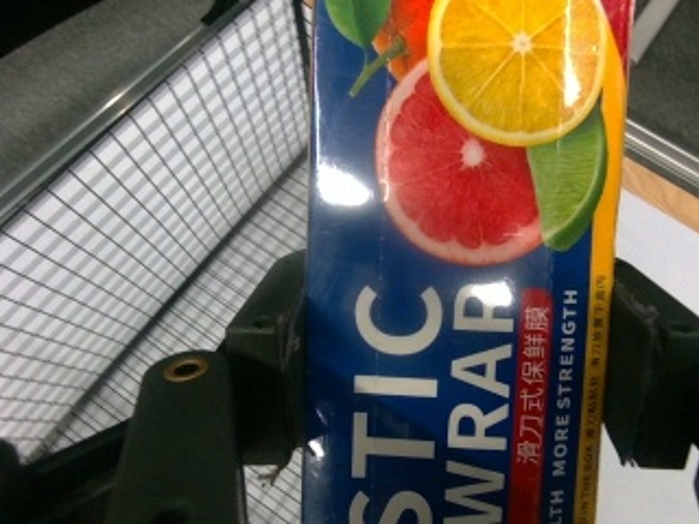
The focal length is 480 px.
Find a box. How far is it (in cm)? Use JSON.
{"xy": [461, 271], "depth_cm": 7.0}
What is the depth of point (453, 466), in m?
0.069
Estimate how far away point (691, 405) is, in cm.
6.6
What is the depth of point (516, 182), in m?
0.070
